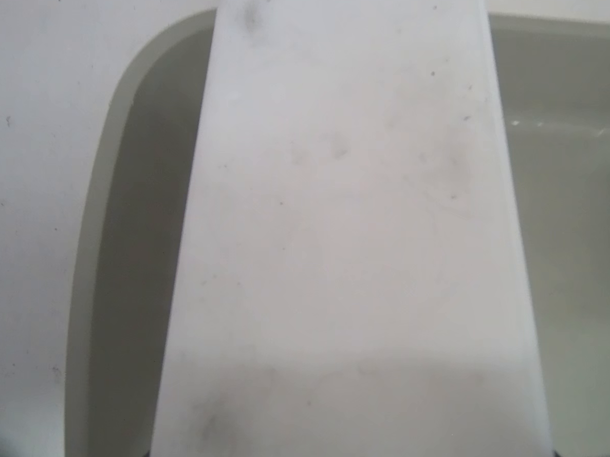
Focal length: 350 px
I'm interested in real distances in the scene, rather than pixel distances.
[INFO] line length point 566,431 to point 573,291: 8 centimeters
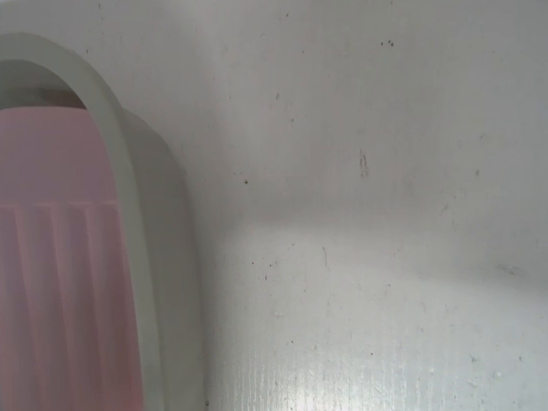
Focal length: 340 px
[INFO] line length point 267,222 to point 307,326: 5 centimeters
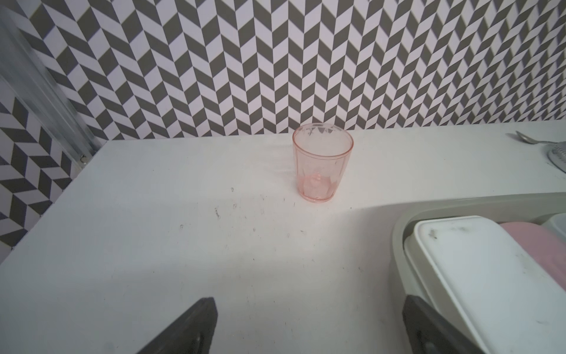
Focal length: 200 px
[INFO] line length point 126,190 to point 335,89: 39 centimeters
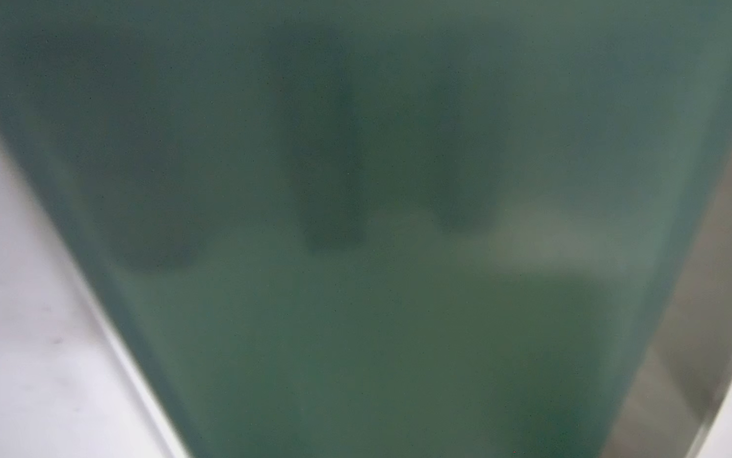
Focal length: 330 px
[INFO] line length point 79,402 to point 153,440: 3 centimeters
